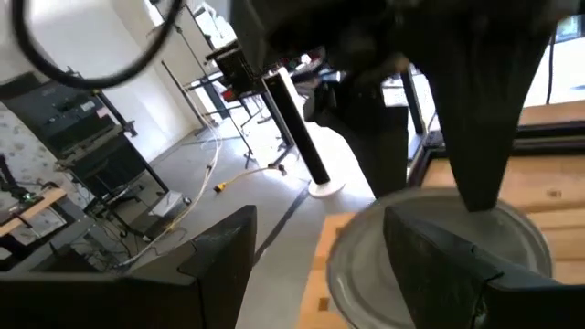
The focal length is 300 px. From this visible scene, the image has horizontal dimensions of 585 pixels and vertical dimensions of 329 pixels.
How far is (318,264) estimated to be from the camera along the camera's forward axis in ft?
0.913

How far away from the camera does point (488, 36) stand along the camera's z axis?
0.369ft

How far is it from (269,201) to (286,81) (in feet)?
3.322

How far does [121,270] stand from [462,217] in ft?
9.733

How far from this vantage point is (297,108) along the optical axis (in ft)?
6.267

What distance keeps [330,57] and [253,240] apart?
0.369 feet

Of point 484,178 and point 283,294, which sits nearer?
point 484,178

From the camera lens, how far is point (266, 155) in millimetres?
3174

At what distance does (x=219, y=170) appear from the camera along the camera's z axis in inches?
134.39

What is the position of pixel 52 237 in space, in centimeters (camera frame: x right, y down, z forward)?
(-186.2, 53.5, 224.5)

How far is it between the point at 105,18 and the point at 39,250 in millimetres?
3139

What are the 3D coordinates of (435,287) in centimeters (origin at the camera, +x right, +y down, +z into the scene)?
(3.6, 3.1, 7.5)

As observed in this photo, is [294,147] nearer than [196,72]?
Yes

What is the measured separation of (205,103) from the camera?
4.513m

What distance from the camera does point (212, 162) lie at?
3.711 m

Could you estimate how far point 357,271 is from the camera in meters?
0.135

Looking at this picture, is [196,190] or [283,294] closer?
[283,294]

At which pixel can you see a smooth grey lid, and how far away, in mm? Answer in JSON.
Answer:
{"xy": [366, 265], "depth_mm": 136}
